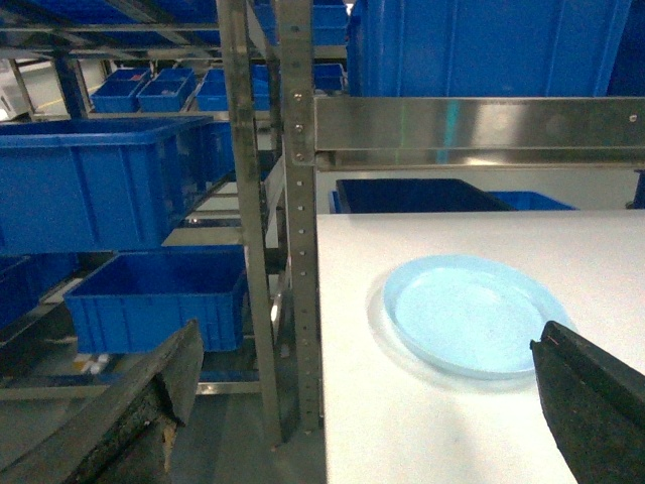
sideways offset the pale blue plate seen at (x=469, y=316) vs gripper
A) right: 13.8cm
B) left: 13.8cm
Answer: A
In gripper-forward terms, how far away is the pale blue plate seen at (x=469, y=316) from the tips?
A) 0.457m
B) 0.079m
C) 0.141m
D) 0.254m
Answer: D
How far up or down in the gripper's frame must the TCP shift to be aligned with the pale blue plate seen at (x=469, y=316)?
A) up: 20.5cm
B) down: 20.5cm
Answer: B
